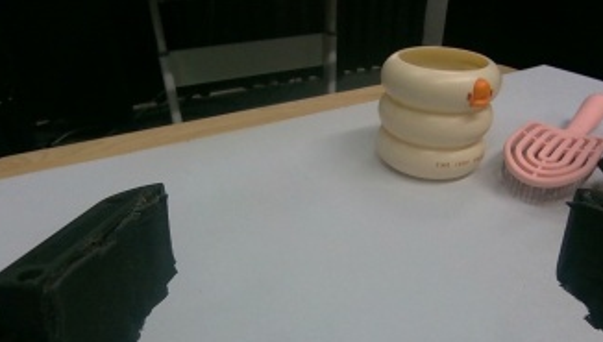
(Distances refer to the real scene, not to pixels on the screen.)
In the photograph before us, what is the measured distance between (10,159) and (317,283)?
15.39 inches

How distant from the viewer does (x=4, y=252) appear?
292 millimetres

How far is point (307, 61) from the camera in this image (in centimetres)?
197.3

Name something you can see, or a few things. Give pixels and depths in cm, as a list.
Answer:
- holder (437, 111): 32.5 cm
- brush (552, 154): 33.9 cm

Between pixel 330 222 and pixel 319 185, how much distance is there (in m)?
0.053

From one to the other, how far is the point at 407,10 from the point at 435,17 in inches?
7.09

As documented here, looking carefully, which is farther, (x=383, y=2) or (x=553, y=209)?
(x=383, y=2)

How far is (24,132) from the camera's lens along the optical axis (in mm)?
1689

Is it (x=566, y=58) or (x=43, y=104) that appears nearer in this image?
(x=566, y=58)

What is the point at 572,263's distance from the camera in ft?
0.271

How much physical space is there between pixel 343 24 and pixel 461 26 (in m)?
1.029

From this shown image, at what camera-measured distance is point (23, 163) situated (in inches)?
17.43

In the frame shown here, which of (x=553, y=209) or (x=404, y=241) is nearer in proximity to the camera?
(x=404, y=241)

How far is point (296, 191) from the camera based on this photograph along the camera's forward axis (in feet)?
1.143

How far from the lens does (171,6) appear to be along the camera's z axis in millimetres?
1849

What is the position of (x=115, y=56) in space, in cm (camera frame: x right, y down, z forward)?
(-69.3, -42.9, 156.8)

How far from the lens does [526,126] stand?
0.373 m

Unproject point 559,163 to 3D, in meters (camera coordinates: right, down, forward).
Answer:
(0.219, -0.006, 0.326)
